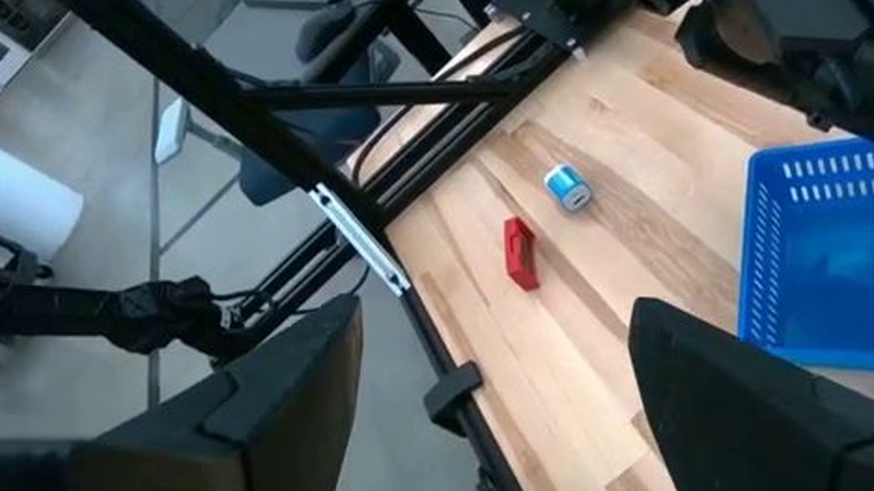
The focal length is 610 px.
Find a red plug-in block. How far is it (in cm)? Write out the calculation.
Location: (518, 234)
Endpoints: (515, 217), (524, 287)
Size in the image = sqrt((524 - 515)^2 + (287 - 217)^2) = 71 px
Real size ≈ 6.8 cm
Depth = focal length * real size / size in the image = 610 * 6.8 / 71 = 58.4 cm
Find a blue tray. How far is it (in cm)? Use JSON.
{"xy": [858, 273], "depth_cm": 40.4}
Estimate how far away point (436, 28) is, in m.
1.710
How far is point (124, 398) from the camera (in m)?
2.659
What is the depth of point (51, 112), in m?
5.210
